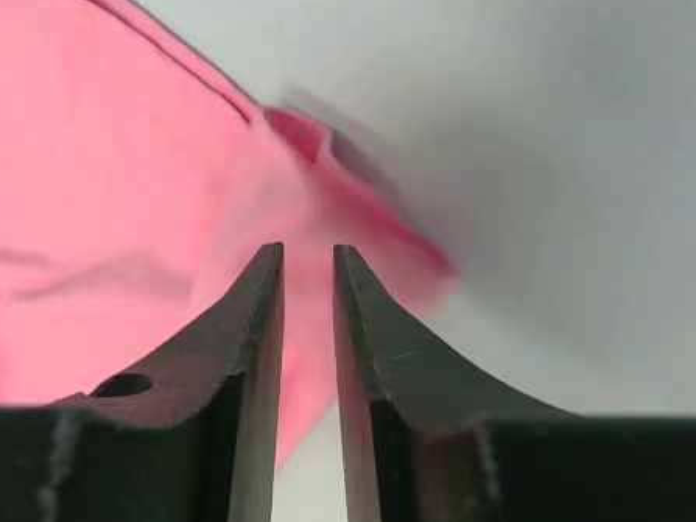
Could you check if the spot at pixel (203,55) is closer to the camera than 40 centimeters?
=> yes
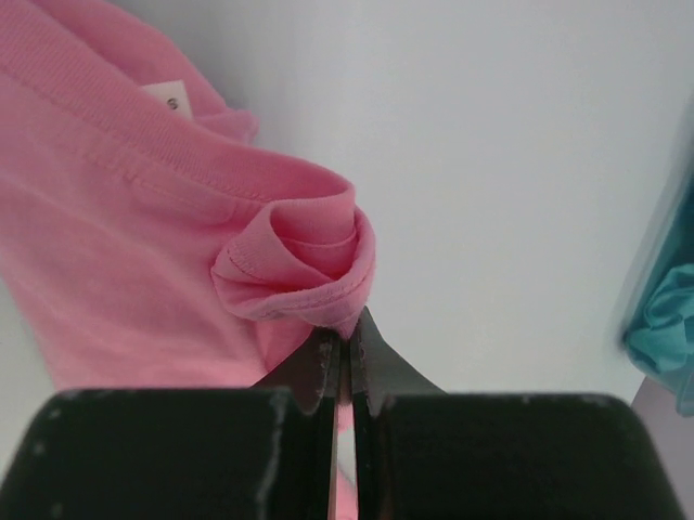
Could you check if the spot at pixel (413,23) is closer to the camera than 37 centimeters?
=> yes
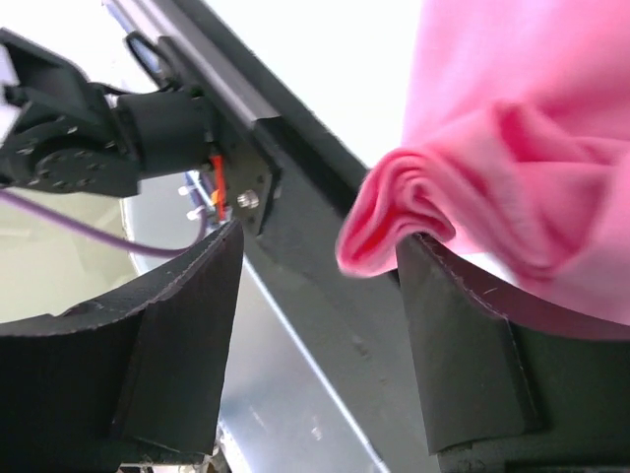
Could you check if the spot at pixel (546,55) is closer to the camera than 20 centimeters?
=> yes
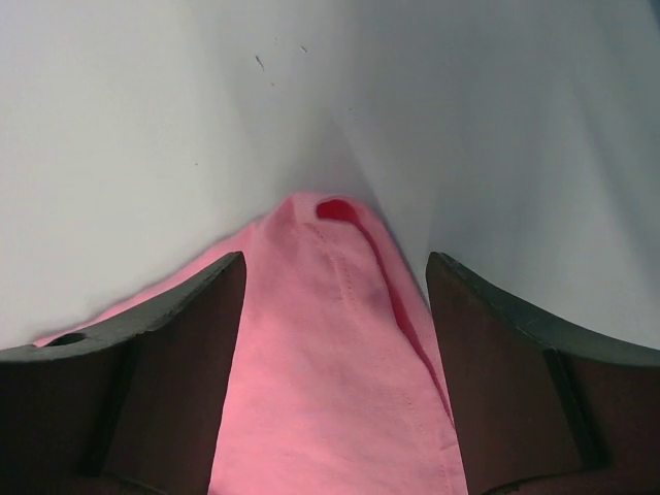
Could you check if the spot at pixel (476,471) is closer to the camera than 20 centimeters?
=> yes
